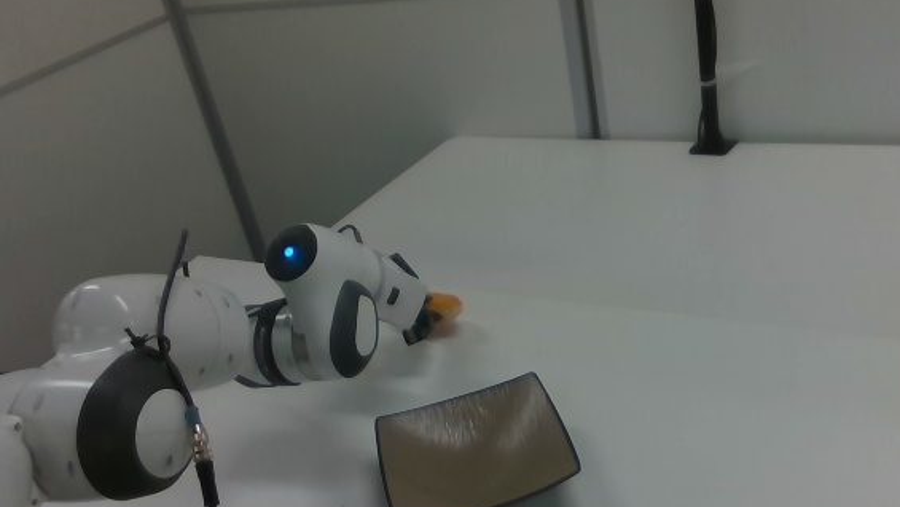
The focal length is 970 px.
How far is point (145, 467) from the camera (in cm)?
72.1
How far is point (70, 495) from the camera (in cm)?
73.8
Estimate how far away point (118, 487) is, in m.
0.721
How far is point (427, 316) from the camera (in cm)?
135.8
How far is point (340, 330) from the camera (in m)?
1.088
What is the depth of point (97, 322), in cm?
78.9
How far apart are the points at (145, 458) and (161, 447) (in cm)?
1.4
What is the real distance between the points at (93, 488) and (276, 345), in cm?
39.7
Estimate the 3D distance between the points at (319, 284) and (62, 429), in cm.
40.6
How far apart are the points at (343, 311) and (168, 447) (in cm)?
38.7
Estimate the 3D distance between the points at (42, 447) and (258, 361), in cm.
41.0
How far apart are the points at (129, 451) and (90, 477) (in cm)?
3.7
